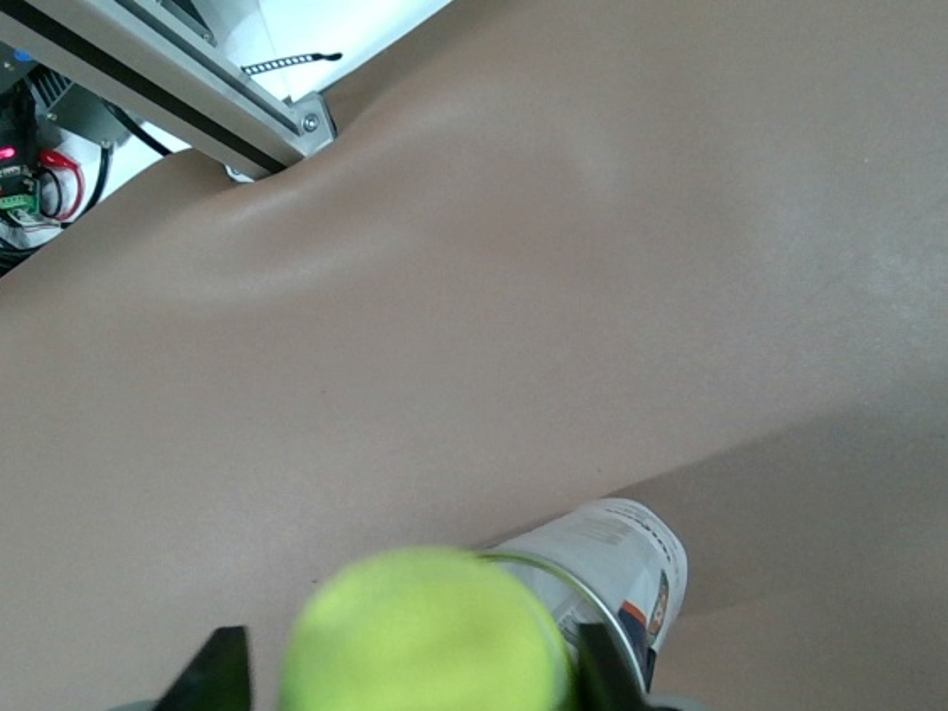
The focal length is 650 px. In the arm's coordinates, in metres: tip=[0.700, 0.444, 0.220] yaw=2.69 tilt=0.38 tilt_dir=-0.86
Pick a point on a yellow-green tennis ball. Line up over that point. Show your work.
Yellow-green tennis ball: pixel (426, 698)
Where the gripper would land: (412, 644)
Offset right in the picture: about 0.018 m
Offset up in the picture: about 0.002 m
Picture right, in the arm's axes = (cos(yaw), sin(yaw)) = (cos(2.69), sin(2.69)) = (-0.900, 0.436)
Picture up, in the arm's axes = (-sin(yaw), cos(yaw)) = (-0.436, -0.900)
Move = offset right * picture right + offset up * picture up = 0.018 * (-0.900, 0.436) + 0.002 * (-0.436, -0.900) = (-0.017, 0.006) m
New position = tip + move = (0.700, 0.444) + (-0.017, 0.006) = (0.683, 0.450) m
Length of the move = sqrt((-0.017)^2 + 0.006^2) = 0.018 m
Lined up before moving (within 0.02 m)? 0.018 < 0.02, so yes
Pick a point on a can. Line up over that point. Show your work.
Can: pixel (607, 563)
Where the gripper would land: (412, 644)
Offset right in the picture: about 0.042 m
Offset up in the picture: about 0.012 m
Picture right, in the arm's axes = (cos(yaw), sin(yaw)) = (cos(2.69), sin(2.69)) = (-0.900, 0.436)
Picture up, in the arm's axes = (-sin(yaw), cos(yaw)) = (-0.436, -0.900)
Move = offset right * picture right + offset up * picture up = 0.042 * (-0.900, 0.436) + 0.012 * (-0.436, -0.900) = (-0.043, 0.008) m
New position = tip + move = (0.700, 0.444) + (-0.043, 0.008) = (0.657, 0.452) m
Length of the move = sqrt((-0.043)^2 + 0.008^2) = 0.044 m
Lined up before moving (within 0.02 m)? 0.044 >= 0.02, so no
